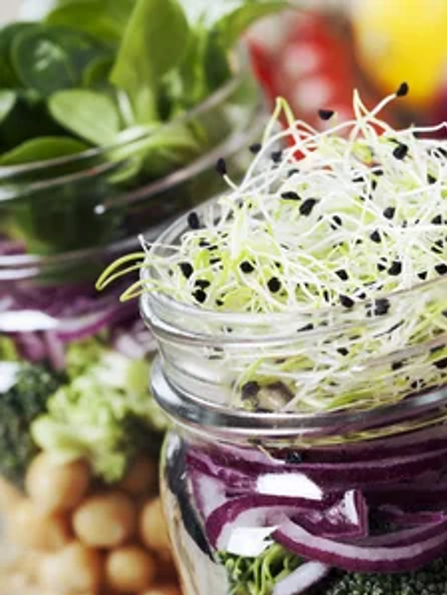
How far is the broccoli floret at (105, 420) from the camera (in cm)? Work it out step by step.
Endpoints: (147, 358), (91, 469)
Physical size ≈ 2.3 cm
Apparent size = √((147 - 91)² + (469 - 358)²) = 124 px
Focal length ≈ 3290 px
Distance from the camera = focal length · physical size / apparent size = 3290 · 2.3 / 124 = 61.0 cm
